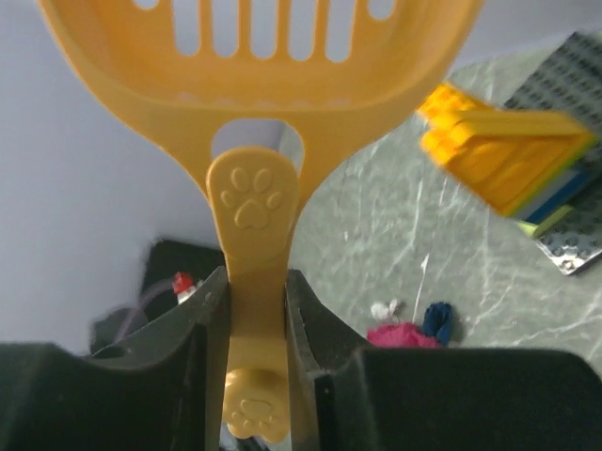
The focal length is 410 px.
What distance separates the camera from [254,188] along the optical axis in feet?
0.35

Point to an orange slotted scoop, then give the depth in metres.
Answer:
[255,198], 0.107 metres

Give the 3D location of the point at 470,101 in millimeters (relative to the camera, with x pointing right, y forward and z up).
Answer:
(144, 355, 105)

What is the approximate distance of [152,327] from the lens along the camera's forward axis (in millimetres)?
87

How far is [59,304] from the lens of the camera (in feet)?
2.65

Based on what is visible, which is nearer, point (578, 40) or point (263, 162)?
point (263, 162)

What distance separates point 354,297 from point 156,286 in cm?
45.8

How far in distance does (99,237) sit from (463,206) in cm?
70.7

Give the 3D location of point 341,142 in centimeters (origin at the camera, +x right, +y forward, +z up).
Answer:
(1.1, 10.8, 2.2)

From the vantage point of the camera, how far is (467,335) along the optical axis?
50.3 cm

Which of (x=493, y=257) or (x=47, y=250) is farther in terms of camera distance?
(x=47, y=250)

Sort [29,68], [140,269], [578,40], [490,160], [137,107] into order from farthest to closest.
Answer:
[140,269], [29,68], [578,40], [490,160], [137,107]

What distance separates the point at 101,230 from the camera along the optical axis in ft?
2.76

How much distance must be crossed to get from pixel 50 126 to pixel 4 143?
87 mm

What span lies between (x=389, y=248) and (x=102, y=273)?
605mm

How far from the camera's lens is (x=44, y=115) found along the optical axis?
0.76 metres

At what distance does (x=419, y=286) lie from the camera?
577 mm

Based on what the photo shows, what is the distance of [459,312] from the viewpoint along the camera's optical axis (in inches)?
20.38
